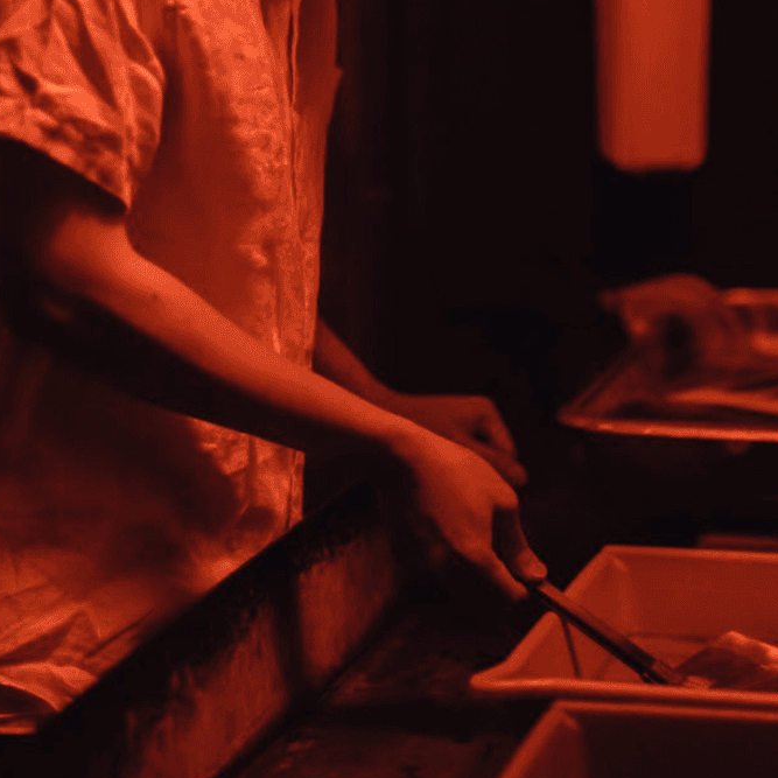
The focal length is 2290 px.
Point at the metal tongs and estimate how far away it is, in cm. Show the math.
Position in the image: (607, 636)
Opposite edges: (527, 583), (679, 686)
Size in the image = √((679 − 527)² + (686 − 583)²) = 184 px
Physical size ≈ 11.0 cm
Depth = focal length × physical size ÷ size in the image = 2290 × 11.0 ÷ 184 = 136.9 cm
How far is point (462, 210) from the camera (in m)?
2.953
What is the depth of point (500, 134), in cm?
292.8
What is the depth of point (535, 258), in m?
2.941
